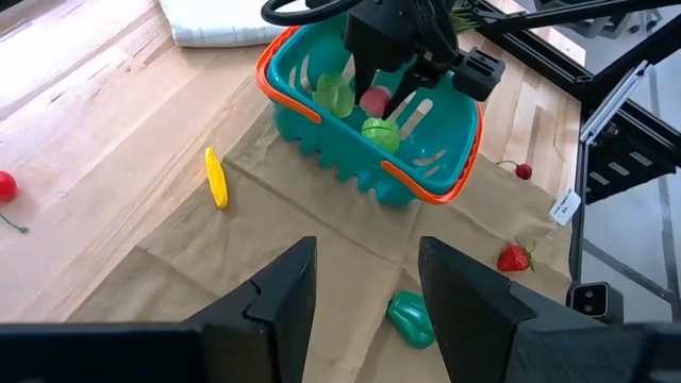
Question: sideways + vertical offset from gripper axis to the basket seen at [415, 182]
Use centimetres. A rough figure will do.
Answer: Right by 6cm and down by 4cm

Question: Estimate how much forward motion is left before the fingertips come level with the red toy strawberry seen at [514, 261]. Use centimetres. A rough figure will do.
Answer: 26cm

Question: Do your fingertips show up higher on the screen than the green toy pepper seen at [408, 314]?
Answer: Yes

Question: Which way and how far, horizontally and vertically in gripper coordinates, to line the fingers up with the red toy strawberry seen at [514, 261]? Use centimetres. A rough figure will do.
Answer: Right by 20cm and down by 16cm

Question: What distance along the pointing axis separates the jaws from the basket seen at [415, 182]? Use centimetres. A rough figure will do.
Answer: 20cm

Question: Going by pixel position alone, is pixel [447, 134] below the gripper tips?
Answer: No

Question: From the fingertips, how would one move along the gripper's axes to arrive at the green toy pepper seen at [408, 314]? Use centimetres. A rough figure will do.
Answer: Right by 5cm, down by 17cm and forward by 18cm

